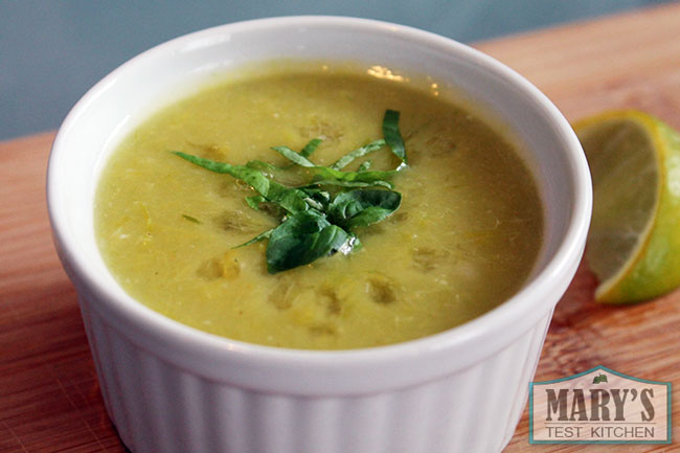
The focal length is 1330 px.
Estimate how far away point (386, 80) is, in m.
0.289
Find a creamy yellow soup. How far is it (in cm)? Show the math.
Position in the image: (334, 293)
Opposite edges: (95, 208), (541, 221)
Size in pixels = √((541 − 95)² + (221 − 208)²) = 446 px
True size ≈ 8.3 cm
Depth = focal length × true size ÷ size in pixels = 1330 × 8.3 ÷ 446 = 24.8 cm
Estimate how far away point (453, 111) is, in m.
0.280
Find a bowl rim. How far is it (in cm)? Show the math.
Position in the image: (360, 355)
Opposite edges: (50, 221), (590, 208)
Size in pixels = √((590 − 50)² + (221 − 208)²) = 540 px
True size ≈ 9.0 cm
Depth = focal length × true size ÷ size in pixels = 1330 × 9.0 ÷ 540 = 22.2 cm
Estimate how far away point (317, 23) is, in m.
0.286
